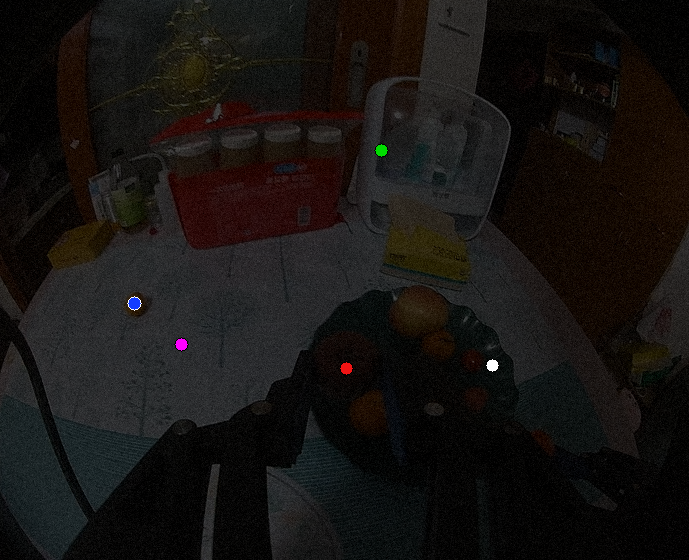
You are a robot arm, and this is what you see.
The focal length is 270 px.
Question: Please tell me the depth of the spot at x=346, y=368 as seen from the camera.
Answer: 10.6cm

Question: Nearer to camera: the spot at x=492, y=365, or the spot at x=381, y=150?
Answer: the spot at x=492, y=365

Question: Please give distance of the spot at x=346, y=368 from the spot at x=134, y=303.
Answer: 35.1cm

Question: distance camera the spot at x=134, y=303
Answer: 29.1cm

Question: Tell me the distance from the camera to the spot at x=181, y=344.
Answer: 28.4cm

